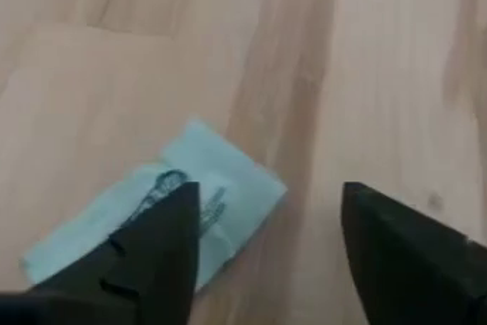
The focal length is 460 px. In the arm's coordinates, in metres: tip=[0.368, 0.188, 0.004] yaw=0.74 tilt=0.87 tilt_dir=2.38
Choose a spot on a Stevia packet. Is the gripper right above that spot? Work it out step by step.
Stevia packet: at (220, 172)
Going straight down, the gripper lands at: (268, 209)
Gap right in the image ≈ -0.012 m
Gap up in the image ≈ 0.010 m
Image right, in the arm's axes = (cos(yaw), sin(yaw)) = (cos(0.74), sin(0.74)) = (0.738, 0.674)
Image up, in the arm's axes = (-sin(yaw), cos(yaw)) = (-0.674, 0.738)
Move = gap right × image right + gap up × image up = -0.012 × (0.738, 0.674) + 0.010 × (-0.674, 0.738) = (-0.016, -0.001) m
New position = tip + move = (0.368, 0.188) + (-0.016, -0.001) = (0.352, 0.187) m
Distance to move = √((-0.016)² + (-0.001)²) = 0.016 m
Lined up (within 0.02 m)? 0.016 < 0.02, so yes
